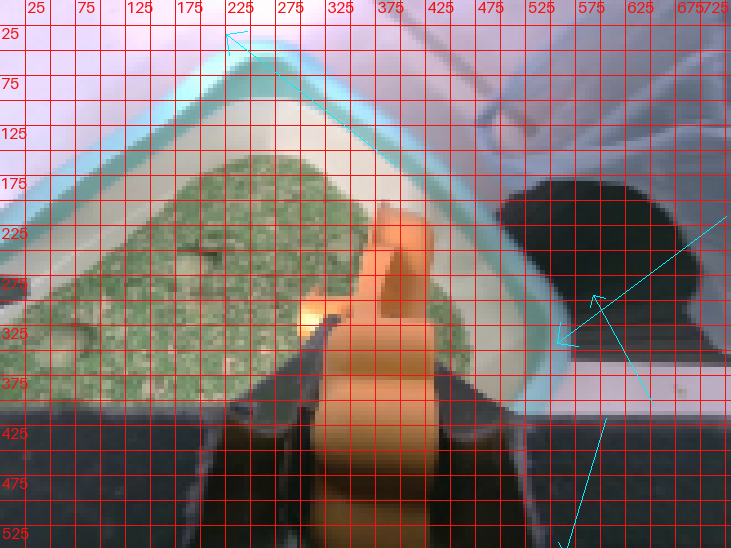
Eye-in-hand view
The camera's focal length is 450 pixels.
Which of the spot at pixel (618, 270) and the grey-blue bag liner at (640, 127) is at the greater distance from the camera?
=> The spot at pixel (618, 270).
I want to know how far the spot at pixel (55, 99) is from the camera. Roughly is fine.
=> 400mm.
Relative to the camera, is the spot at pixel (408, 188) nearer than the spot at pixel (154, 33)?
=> Yes.
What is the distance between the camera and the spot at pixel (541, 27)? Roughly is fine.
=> 487mm.
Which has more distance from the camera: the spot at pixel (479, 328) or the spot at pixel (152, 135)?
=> The spot at pixel (479, 328).
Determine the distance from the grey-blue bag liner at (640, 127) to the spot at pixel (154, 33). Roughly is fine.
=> 442mm.
